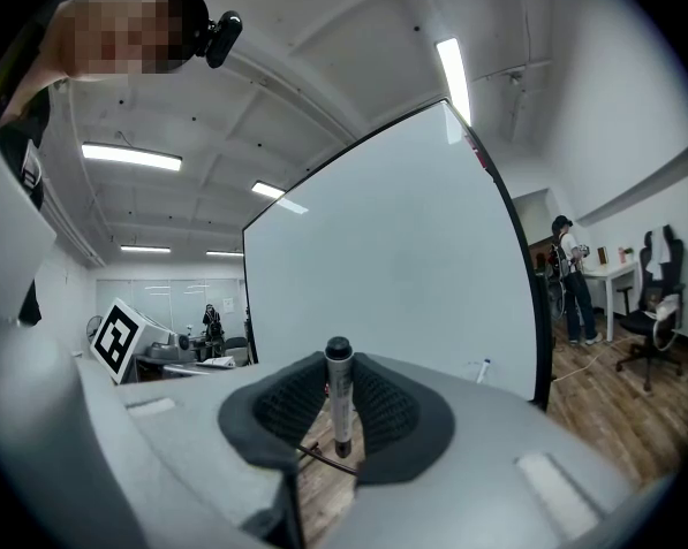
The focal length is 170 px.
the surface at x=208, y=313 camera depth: 3.51 m
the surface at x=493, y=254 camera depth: 0.34 m
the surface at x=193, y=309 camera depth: 3.82 m
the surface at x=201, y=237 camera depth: 4.32 m
